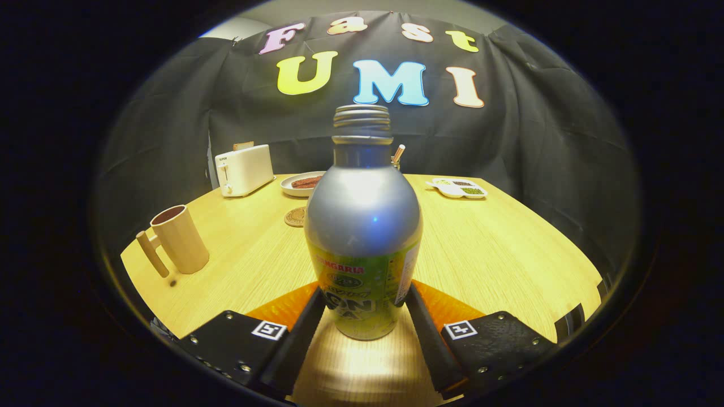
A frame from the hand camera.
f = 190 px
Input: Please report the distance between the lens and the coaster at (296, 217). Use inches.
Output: 13.9 in
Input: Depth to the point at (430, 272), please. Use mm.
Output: 205 mm
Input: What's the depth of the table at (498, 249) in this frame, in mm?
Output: 223 mm
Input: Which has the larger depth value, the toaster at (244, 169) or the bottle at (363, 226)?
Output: The toaster
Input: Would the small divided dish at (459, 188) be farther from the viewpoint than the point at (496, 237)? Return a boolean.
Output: True
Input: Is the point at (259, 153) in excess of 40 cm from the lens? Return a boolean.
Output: True
